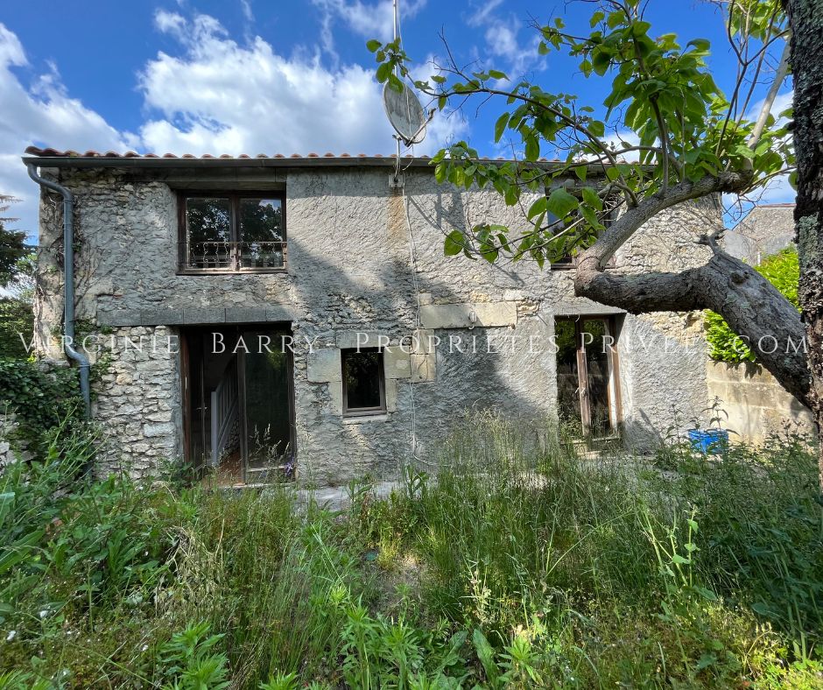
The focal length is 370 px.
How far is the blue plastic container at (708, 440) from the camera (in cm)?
256.2
